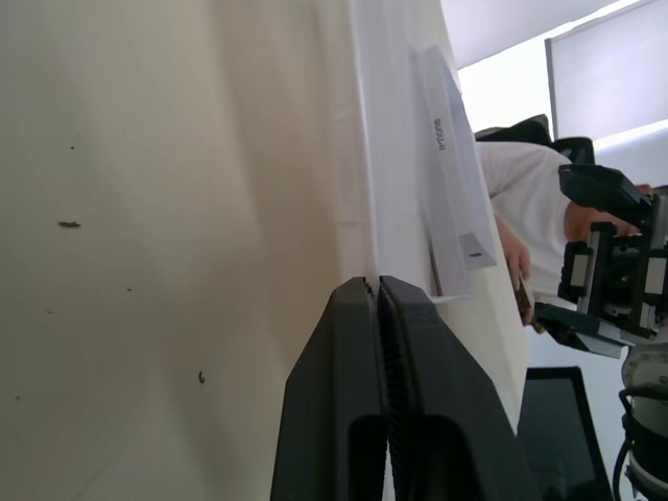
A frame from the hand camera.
* **farther of the spot at (528, 228) and the spot at (188, 214):** The spot at (528, 228).
* **farther of the spot at (405, 304) and the spot at (66, 141):** The spot at (66, 141).
* **farther of the spot at (549, 164) and the spot at (652, 354):** The spot at (549, 164).
